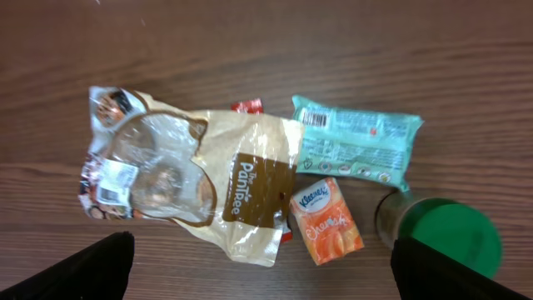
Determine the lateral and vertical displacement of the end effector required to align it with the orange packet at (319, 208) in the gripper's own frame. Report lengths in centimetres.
Right by 5.3 centimetres, down by 9.2 centimetres.
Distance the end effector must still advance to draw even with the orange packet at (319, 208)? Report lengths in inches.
5.7 inches.
